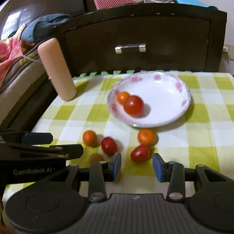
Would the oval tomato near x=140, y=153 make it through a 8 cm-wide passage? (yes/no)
Yes.
